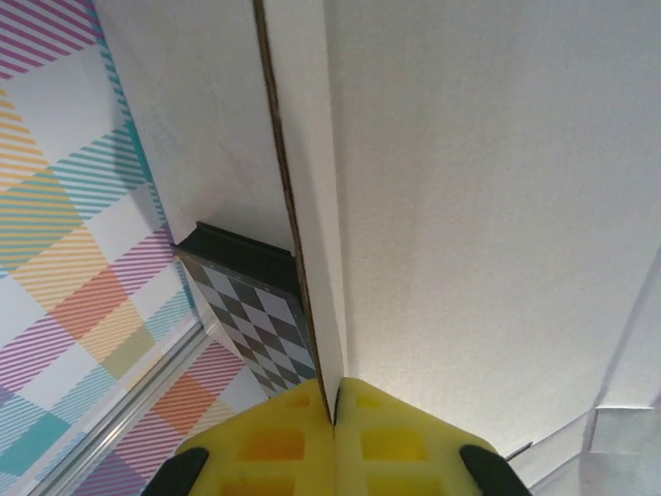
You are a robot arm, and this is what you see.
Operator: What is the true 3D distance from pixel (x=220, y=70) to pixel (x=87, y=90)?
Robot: About 0.181m.
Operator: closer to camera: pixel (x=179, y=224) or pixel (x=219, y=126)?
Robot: Pixel (x=219, y=126).
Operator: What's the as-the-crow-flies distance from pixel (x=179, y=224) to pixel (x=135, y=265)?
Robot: About 0.123m.
